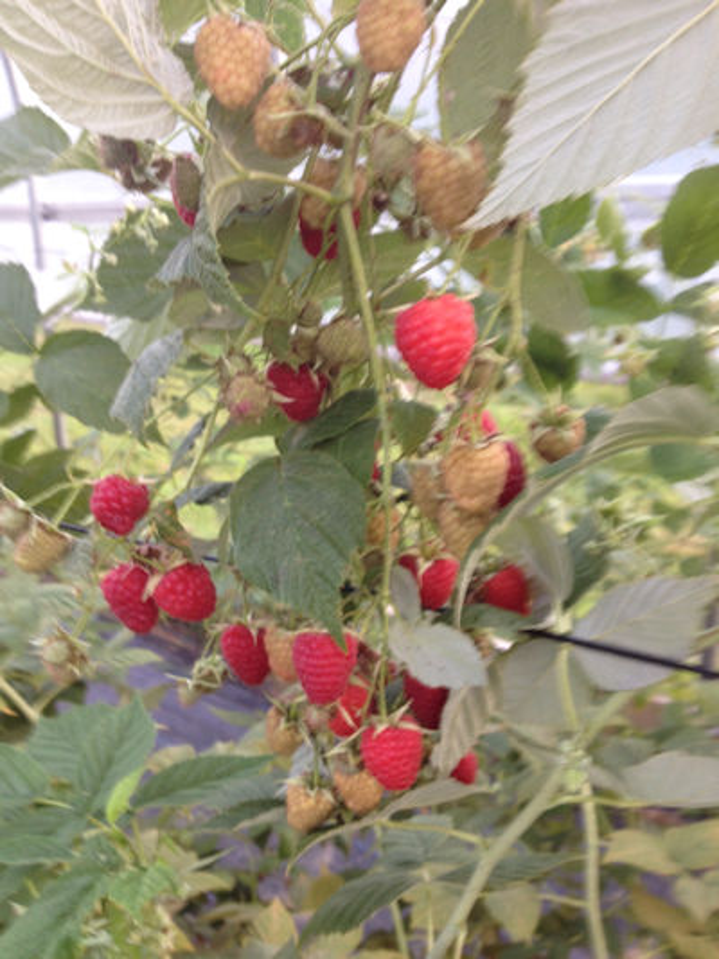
> How wide do my fingers need to spread to hold the unripe raspberry seen at (232, 60)?
The unripe raspberry seen at (232, 60): about 0.018 m.
> How much distance separates the camera from the green leaf seen at (299, 530)?
Somewhere near 0.308 m.
> Looking at the picture, what's the actual width of the green leaf seen at (299, 530)?
Just about 0.037 m.
> Judging by the image, how wide do you think the red raspberry seen at (437, 338) is?
0.021 m
> Can you tell how far the unripe raspberry seen at (232, 60) is from the camera?
It's about 0.269 m away.
